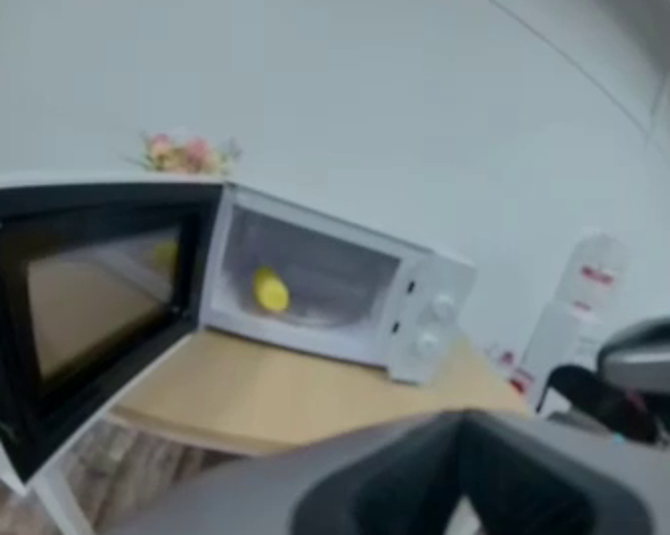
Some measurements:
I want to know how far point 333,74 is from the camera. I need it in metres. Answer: The depth is 1.094 m.
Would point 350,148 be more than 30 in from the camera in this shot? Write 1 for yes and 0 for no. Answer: 1
